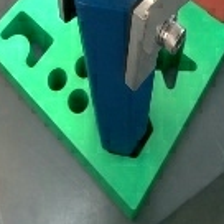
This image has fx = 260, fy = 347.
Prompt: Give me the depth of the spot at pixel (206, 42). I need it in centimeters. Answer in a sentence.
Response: From the lens, the spot at pixel (206, 42) is about 28.4 centimeters away.

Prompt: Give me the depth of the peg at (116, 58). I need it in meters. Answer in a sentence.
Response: The camera is separated from the peg at (116, 58) by 0.139 meters.

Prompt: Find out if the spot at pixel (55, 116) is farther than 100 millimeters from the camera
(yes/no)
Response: Yes

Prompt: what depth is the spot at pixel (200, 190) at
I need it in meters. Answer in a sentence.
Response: The depth of the spot at pixel (200, 190) is 0.284 meters.

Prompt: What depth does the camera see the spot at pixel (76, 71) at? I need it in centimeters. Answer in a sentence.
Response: The estimated depth of the spot at pixel (76, 71) from the camera is 28.7 centimeters.

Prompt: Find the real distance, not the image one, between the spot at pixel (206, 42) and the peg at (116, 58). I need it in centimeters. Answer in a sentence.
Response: The distance separating the spot at pixel (206, 42) and the peg at (116, 58) is roughly 18.0 centimeters.

